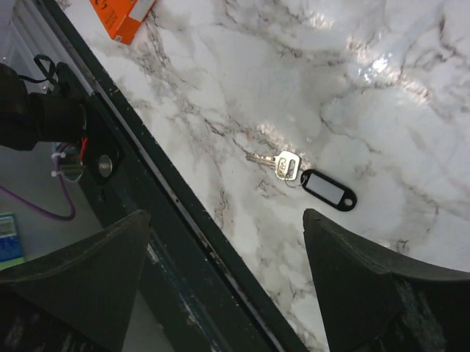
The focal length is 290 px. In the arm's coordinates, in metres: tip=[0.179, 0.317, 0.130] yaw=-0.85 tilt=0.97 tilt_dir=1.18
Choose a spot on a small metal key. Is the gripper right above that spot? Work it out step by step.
Small metal key: at (286, 171)
Spot straight below the gripper: (304, 195)
Error right in the image: about -0.015 m
Error up in the image: about 0.020 m
Image right, in the arm's axes = (cos(yaw), sin(yaw)) = (cos(-0.85), sin(-0.85)) = (0.660, -0.751)
Image up, in the arm's axes = (-sin(yaw), cos(yaw)) = (0.751, 0.660)
Move = error right * image right + error up * image up = -0.015 * (0.660, -0.751) + 0.020 * (0.751, 0.660) = (0.005, 0.024) m
New position = tip + move = (0.179, 0.317) + (0.005, 0.024) = (0.184, 0.341) m
Distance to move = sqrt(0.005^2 + 0.024^2) = 0.025 m
Lined up (within 0.02 m)? 0.025 >= 0.02, so no
